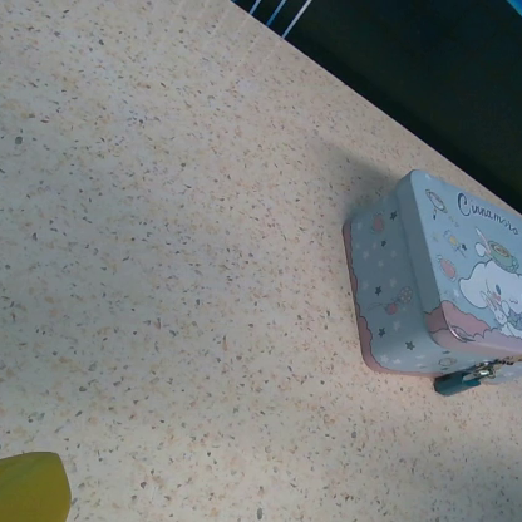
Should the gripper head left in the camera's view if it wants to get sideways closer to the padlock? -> no
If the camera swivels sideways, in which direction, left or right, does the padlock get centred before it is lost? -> right
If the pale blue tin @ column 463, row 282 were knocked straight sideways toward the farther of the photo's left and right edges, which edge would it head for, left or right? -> left
